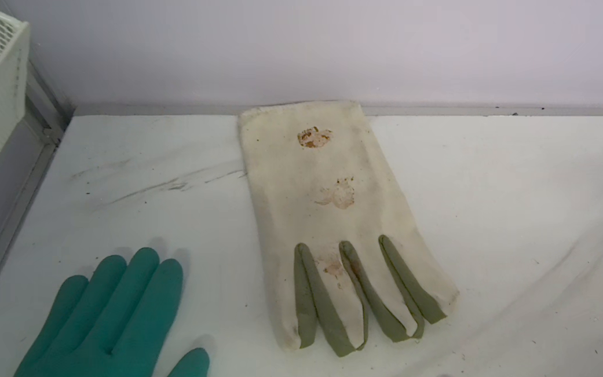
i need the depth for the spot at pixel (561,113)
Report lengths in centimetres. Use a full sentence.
From where the picture was taken, the spot at pixel (561,113) is about 43.3 cm away.

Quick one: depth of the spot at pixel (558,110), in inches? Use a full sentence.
The camera is separated from the spot at pixel (558,110) by 17.3 in.

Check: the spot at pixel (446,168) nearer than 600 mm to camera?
yes

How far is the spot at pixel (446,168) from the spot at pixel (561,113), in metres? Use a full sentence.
The Euclidean distance from the spot at pixel (446,168) to the spot at pixel (561,113) measures 0.189 m.

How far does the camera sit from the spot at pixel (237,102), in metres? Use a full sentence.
From the viewpoint of this photo, the spot at pixel (237,102) is 0.475 m away.

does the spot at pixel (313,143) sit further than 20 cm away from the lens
yes

